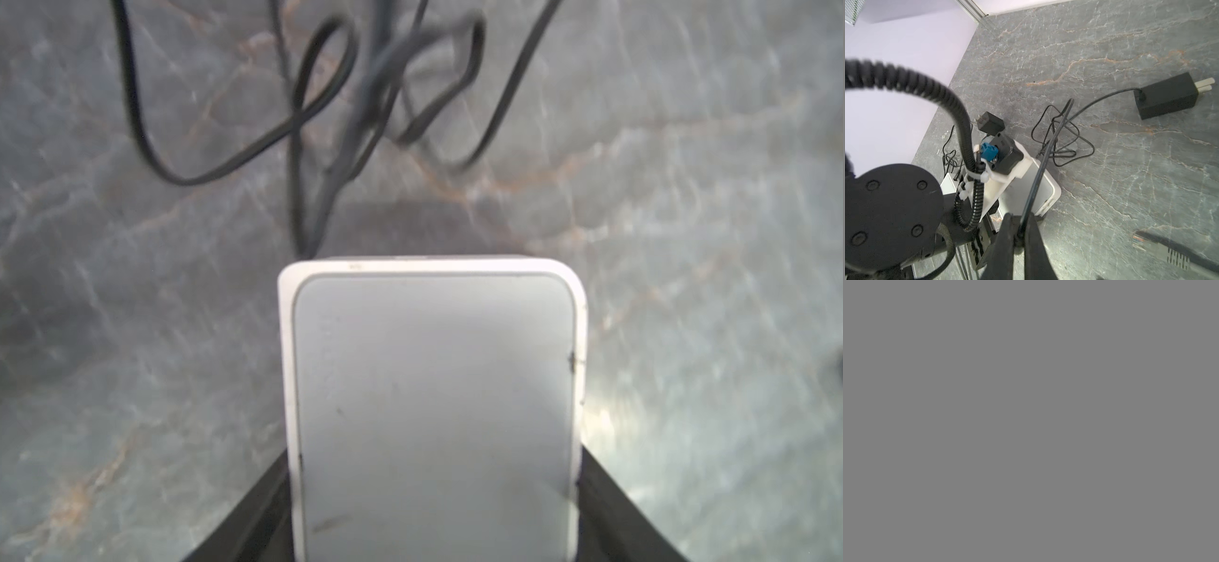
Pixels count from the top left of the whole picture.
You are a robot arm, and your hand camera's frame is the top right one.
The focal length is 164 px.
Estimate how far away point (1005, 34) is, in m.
0.487
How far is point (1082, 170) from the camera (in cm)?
23.7
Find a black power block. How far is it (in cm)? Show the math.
Position in the image: (1168, 100)
Edge pixels: (1161, 80), (1172, 112)
Apparent size = sqrt((1172 - 1161)**2 + (112 - 80)**2) = 34 px
Physical size ~ 3.7 cm
Depth = focal length * physical size / apparent size = 164 * 3.7 / 34 = 17.8 cm
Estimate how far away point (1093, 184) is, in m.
0.222
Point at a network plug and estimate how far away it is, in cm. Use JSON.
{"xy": [1139, 238], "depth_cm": 17.4}
